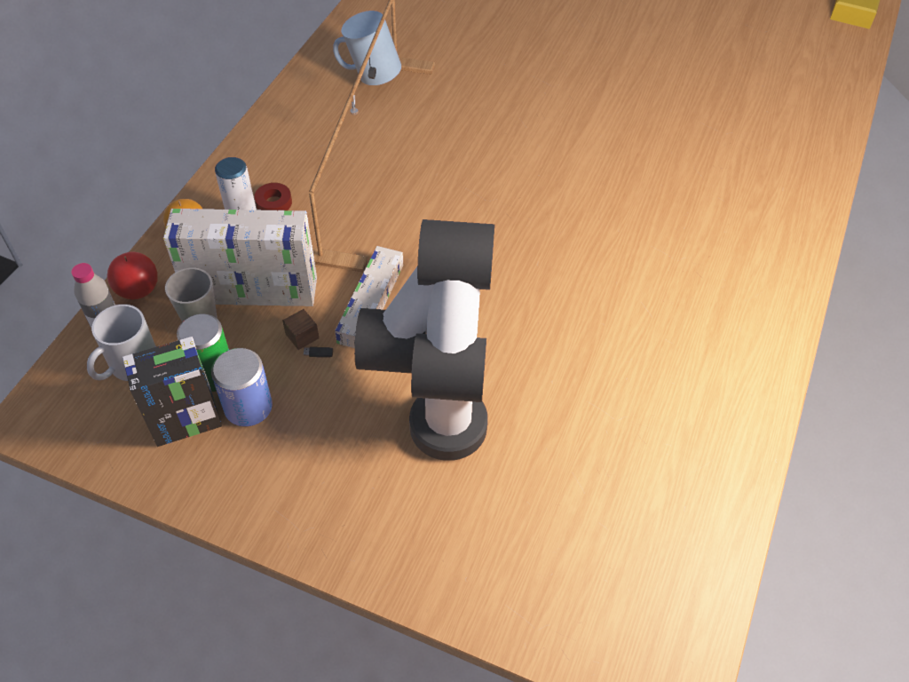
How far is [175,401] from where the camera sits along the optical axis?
1.351 metres

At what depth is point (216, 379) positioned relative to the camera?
1363mm

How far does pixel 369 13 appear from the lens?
1827 millimetres

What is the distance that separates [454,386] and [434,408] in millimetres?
84

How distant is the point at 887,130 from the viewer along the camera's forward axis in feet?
10.603

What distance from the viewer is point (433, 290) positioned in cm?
127.3

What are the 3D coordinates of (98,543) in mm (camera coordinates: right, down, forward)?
(-867, 495, 2302)

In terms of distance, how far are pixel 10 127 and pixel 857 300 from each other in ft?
9.133

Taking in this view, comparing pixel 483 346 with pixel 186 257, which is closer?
pixel 483 346

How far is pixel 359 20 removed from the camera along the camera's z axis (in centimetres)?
182.1

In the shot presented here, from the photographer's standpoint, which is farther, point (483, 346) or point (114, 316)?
point (114, 316)

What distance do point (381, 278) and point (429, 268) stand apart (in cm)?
34.2

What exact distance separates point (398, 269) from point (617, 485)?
1.714 feet

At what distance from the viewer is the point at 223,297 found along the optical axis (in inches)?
61.71

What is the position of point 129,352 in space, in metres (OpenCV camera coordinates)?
(-0.494, 0.018, 1.435)

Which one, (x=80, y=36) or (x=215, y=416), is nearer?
(x=215, y=416)

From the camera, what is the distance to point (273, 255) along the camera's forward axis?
1.480 metres
